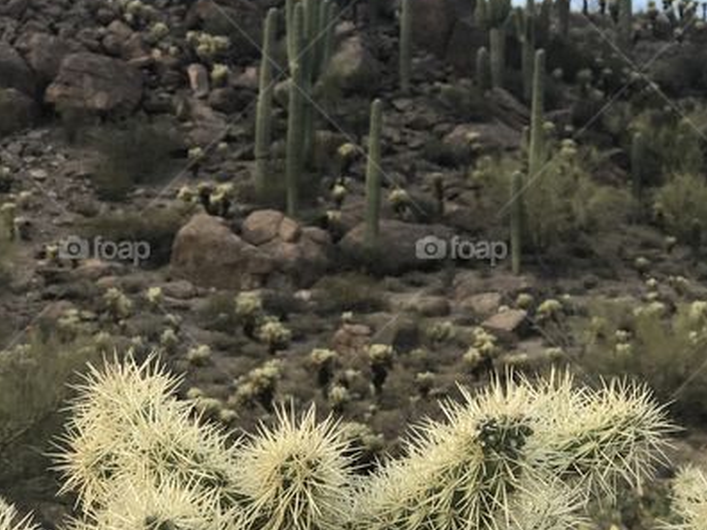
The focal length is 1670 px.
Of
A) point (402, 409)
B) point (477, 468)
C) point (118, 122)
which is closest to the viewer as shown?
point (477, 468)

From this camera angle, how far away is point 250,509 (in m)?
3.93

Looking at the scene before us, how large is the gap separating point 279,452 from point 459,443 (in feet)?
1.42

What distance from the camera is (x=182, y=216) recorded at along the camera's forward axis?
27.3m

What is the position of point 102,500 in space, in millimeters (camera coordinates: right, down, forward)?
(-669, 630, 4455)

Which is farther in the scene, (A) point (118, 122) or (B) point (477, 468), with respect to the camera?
(A) point (118, 122)

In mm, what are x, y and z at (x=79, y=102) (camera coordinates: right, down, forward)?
(-5015, -2966, 31045)

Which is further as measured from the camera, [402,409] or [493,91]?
[493,91]

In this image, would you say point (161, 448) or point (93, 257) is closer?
point (161, 448)

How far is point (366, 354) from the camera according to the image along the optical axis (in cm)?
2204

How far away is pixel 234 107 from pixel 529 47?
6321 millimetres

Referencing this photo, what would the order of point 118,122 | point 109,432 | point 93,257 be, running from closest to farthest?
point 109,432
point 93,257
point 118,122

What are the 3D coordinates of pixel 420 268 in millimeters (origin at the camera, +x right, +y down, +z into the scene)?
(1074, 59, 26674)

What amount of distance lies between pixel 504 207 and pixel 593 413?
78.9ft

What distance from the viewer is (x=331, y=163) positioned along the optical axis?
96.6 ft

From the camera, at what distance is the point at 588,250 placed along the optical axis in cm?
2743

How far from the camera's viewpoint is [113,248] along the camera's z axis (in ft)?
86.0

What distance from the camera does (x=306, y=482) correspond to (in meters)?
3.84

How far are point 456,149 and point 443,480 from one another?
26719 mm

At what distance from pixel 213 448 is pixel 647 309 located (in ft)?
64.3

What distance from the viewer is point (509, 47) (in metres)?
34.8

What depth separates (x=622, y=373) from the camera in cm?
2070

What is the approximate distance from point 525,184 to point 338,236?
10.7 feet
